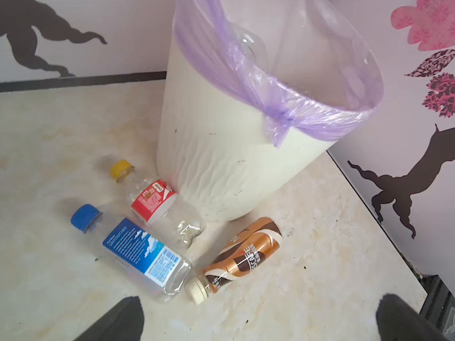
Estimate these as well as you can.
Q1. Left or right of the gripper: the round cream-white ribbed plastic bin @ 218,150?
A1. left

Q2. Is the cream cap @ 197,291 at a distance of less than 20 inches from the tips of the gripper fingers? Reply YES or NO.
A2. YES

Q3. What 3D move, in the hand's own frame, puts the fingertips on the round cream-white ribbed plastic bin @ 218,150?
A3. left: 1.6 inches, down: 0.8 inches and forward: 7.8 inches

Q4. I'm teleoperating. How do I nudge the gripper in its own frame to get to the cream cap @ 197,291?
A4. left: 3.3 inches, down: 8.4 inches and forward: 7.1 inches

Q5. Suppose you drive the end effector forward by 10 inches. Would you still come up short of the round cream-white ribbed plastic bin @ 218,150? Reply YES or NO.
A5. NO

